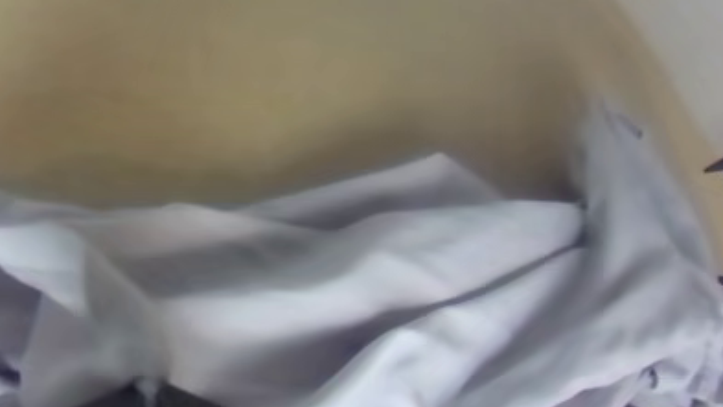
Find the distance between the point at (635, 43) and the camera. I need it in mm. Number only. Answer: 848
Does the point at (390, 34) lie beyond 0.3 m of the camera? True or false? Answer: true
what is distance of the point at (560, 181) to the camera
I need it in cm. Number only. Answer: 48.6
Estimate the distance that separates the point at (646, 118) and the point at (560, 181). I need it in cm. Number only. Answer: 29.8
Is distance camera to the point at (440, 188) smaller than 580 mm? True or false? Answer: true
